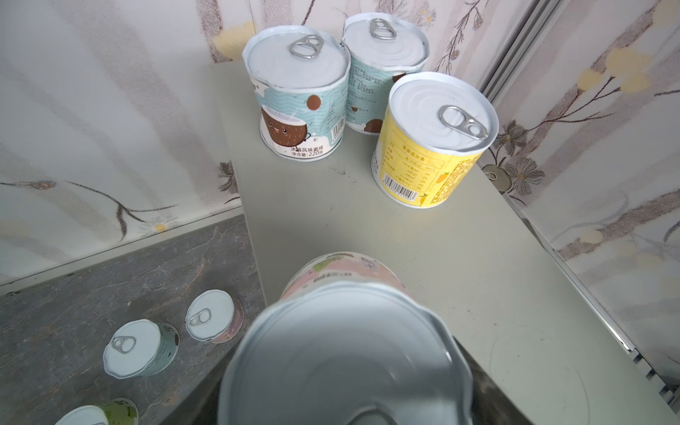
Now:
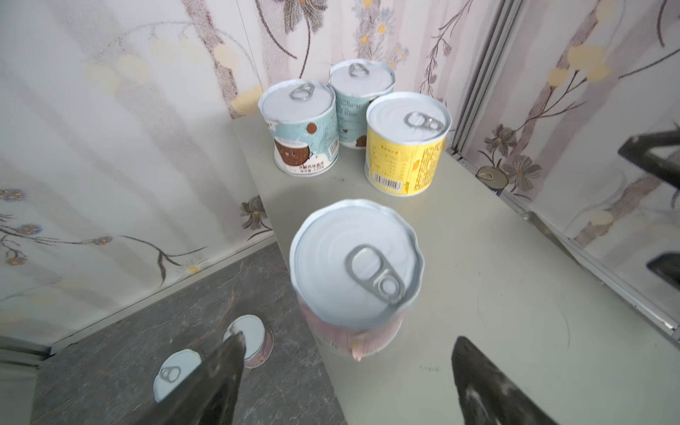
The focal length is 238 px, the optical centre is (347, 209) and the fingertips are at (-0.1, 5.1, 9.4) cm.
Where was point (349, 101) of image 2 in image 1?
[366, 71]
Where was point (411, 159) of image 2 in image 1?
[438, 170]
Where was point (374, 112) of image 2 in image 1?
[399, 95]
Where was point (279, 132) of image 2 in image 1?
[269, 99]
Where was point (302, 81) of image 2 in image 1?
[307, 31]
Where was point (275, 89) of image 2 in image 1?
[269, 35]
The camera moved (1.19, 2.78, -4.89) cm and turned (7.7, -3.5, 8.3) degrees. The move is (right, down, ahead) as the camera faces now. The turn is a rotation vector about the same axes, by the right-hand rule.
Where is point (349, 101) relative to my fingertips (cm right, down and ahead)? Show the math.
In image 1: (366, 71)
Lens distortion: small, but non-square pixels can throw off triangulation
Depth by eye ~ 24.0 cm
Right of the camera ~ 0.1 cm
Down from the camera ~ -10.3 cm
From the fingertips = (right, down, depth) - fingertips = (0.1, -10.3, 24.0) - (-0.1, 5.1, 9.4) = (0.2, -15.4, 14.6) cm
Would closing now pinch that exact spot? no
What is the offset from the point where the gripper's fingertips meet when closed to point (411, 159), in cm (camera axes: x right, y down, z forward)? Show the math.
In image 1: (438, 170)
Lens distortion: small
With the camera's turn undone = (438, 170) rotated by (-7.7, 3.5, -8.3) degrees = (449, 188)
Parallax in x = 449 - 411 = 38 px
Pixels from centre = 449 - 347 = 102 px
Depth = (focal length * move right - pixels from centre * move ahead) / parallax = (238 * 1.19 - 102 * (-4.89)) / 38 = (283.22 - (-498.78)) / 38 = 782 / 38 = 20.6 cm
Right of the camera ~ 5.5 cm
Down from the camera ~ -4.1 cm
From the fingertips = (right, down, depth) - fingertips = (5.5, -4.1, 20.6) - (-0.1, 5.1, 9.4) = (5.6, -9.2, 11.2) cm
Would closing now pinch that exact spot? no
